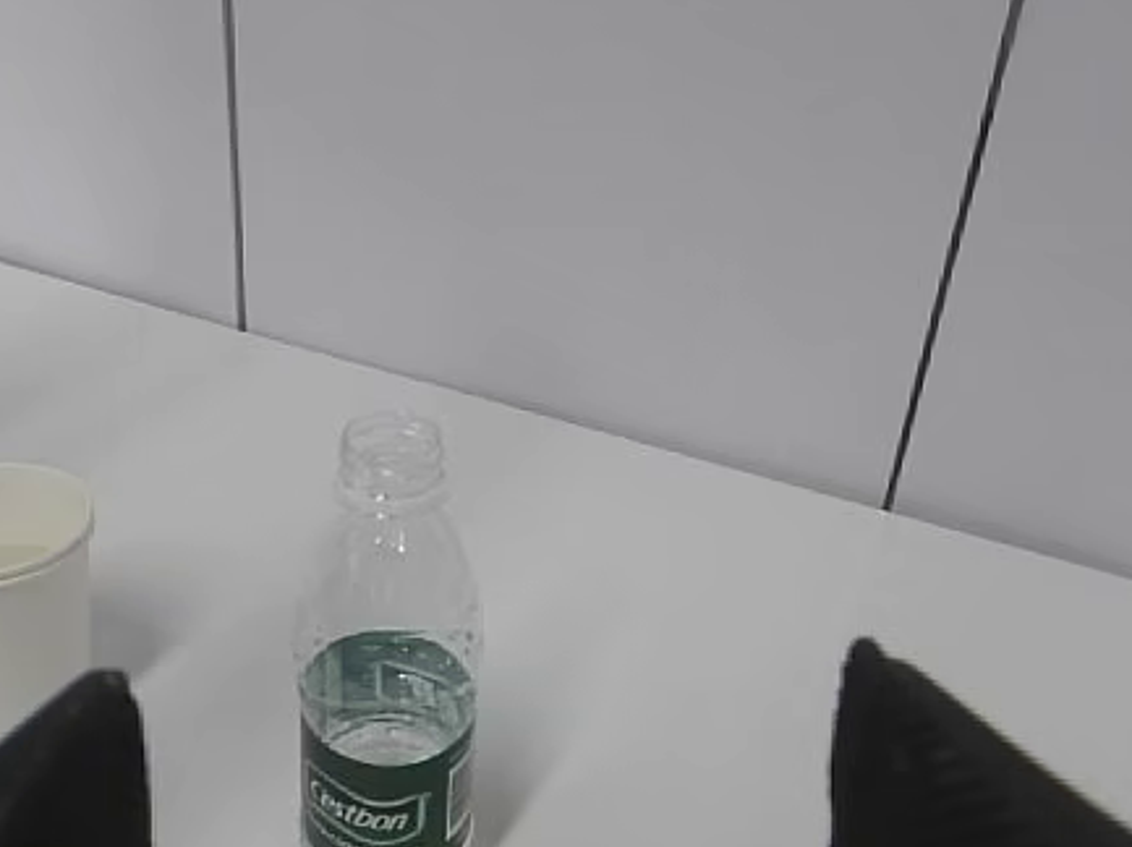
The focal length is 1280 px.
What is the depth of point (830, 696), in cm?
54.9
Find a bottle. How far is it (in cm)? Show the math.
Pixel: (390, 610)
Opposite edges: (299, 670), (477, 670)
Apparent size = 477 - 299 = 178 px
Physical size ≈ 5.5 cm
Distance = focal length * physical size / apparent size = 1280 * 5.5 / 178 = 39.6 cm
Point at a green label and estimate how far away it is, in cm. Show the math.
Pixel: (385, 822)
Opposite edges: (304, 801), (469, 806)
Apparent size = sqrt((469 - 304)^2 + (806 - 801)^2) = 165 px
Physical size ≈ 5.4 cm
Distance = focal length * physical size / apparent size = 1280 * 5.4 / 165 = 41.9 cm
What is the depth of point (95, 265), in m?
0.88
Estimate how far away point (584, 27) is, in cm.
64.2
